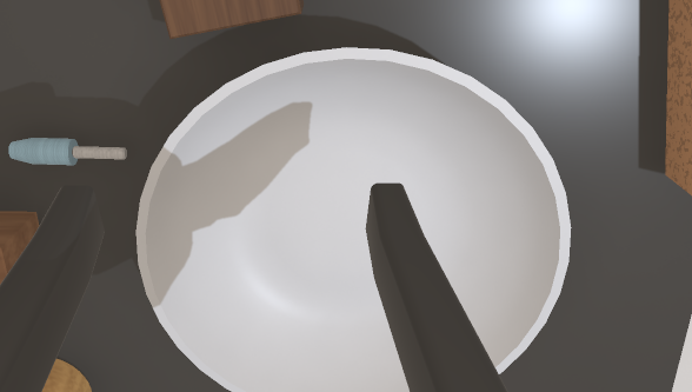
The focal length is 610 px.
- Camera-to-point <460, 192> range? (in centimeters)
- 20.6 centimeters
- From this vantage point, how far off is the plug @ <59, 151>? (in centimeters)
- 19.3 centimeters
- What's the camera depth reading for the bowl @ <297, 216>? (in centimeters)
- 21.1 centimeters
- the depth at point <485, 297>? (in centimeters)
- 21.3 centimeters
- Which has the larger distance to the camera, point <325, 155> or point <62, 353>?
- point <62, 353>
